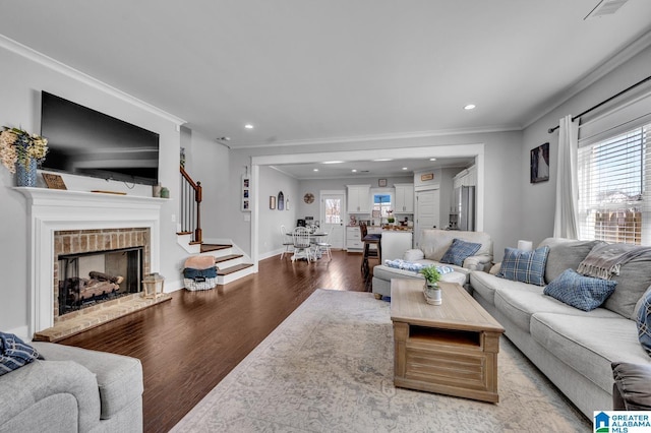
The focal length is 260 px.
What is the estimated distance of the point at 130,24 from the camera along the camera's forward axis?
2.00 m

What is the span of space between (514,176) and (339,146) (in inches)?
116

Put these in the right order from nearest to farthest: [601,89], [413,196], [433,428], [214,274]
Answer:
[433,428]
[601,89]
[214,274]
[413,196]

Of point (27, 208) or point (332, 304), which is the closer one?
point (27, 208)

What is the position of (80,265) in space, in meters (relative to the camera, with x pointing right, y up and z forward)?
(-2.83, -0.57, 3.01)

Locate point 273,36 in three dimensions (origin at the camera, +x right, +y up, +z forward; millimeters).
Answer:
(-426, 1469, 2123)

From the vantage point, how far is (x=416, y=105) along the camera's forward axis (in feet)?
11.2

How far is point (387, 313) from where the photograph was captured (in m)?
3.13

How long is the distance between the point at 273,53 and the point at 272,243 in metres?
5.77

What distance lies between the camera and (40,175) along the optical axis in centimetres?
249

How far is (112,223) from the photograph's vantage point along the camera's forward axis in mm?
3109

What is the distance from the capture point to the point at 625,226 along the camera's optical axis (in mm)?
2391

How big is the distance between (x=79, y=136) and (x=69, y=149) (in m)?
0.18

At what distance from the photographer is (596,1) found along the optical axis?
5.74ft

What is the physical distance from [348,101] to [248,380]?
10.3 feet

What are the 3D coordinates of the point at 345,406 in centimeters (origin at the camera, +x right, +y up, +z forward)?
(12, -117, 161)

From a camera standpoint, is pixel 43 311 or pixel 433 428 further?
pixel 43 311

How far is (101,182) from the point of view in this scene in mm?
3023

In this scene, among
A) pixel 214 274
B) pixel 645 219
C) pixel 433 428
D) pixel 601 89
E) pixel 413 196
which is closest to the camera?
pixel 433 428

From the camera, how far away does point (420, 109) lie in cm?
354

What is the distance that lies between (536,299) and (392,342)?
1280 millimetres

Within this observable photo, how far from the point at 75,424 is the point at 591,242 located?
3719 mm

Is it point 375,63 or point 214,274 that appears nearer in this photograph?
point 375,63
